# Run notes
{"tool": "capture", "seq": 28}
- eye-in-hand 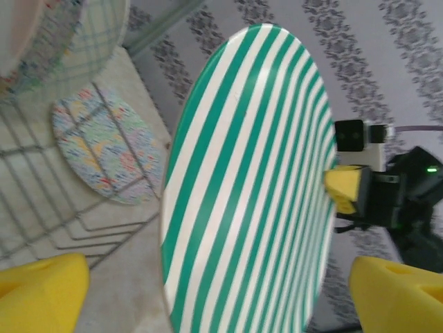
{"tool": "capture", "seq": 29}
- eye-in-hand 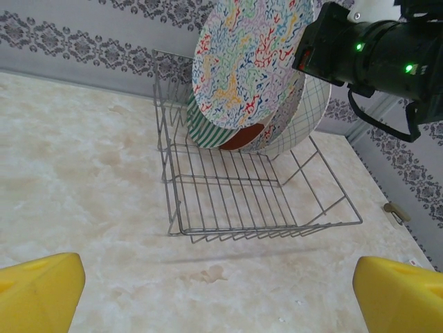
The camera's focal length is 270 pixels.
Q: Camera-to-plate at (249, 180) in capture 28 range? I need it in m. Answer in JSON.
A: {"estimate_m": 0.169}
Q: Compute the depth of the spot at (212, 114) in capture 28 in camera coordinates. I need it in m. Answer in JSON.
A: {"estimate_m": 0.137}
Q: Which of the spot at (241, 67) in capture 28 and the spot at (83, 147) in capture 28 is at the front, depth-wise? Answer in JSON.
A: {"estimate": "spot at (241, 67) in capture 28"}
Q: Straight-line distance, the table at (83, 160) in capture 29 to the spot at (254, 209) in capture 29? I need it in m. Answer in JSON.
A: {"estimate_m": 0.337}
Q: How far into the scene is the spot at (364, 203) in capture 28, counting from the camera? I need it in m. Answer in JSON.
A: {"estimate_m": 0.301}
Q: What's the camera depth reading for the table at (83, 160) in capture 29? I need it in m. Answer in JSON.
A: {"estimate_m": 0.479}
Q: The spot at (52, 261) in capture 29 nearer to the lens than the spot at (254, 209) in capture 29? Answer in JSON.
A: {"estimate": true}
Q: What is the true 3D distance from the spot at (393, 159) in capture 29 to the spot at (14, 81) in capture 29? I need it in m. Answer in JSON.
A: {"estimate_m": 1.015}
